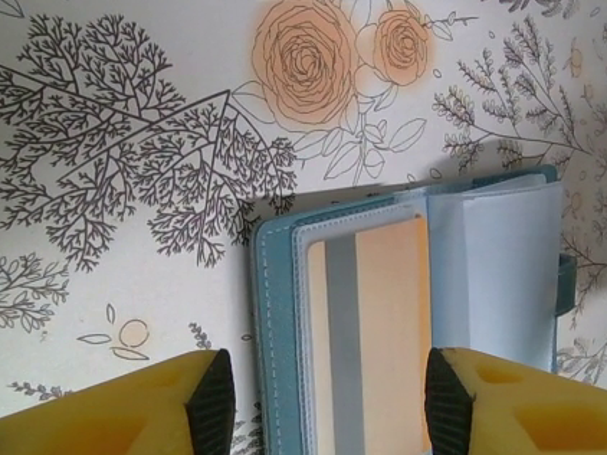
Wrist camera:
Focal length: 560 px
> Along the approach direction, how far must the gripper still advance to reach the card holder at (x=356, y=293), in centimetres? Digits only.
7.0
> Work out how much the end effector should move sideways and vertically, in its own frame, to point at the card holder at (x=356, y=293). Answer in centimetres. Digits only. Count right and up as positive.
[0.9, -3.9]
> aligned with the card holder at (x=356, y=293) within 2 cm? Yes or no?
No
